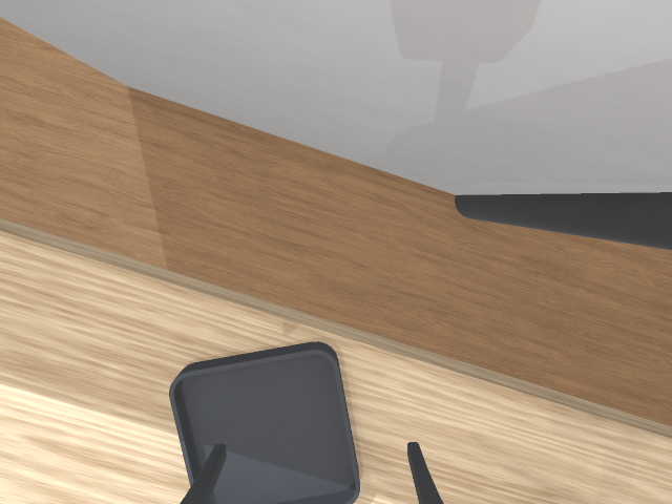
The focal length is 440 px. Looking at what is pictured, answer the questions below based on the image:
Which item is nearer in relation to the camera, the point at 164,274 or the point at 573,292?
the point at 164,274

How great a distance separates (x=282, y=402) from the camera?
0.260 m

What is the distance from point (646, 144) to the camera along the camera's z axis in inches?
11.18

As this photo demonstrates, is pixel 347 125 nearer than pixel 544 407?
No

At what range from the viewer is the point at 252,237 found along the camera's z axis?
1.042m

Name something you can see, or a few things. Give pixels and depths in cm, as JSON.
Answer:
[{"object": "tray", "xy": [269, 425], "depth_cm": 26.2}]

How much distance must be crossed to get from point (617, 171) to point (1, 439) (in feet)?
1.580

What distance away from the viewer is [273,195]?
1031 mm

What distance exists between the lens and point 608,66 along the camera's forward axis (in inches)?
7.88

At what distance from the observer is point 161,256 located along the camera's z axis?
1045 millimetres

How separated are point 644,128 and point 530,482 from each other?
0.728 feet

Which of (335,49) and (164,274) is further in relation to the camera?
(335,49)

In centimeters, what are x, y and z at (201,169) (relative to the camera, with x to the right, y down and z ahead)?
(-31.0, -19.0, 102.1)

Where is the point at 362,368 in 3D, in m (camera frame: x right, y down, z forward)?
(0.016, 0.068, 0.261)

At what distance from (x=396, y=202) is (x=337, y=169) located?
6.16 inches

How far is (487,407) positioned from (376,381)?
0.069 metres

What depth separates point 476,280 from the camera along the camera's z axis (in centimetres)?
106.2

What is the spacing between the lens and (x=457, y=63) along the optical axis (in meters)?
0.253
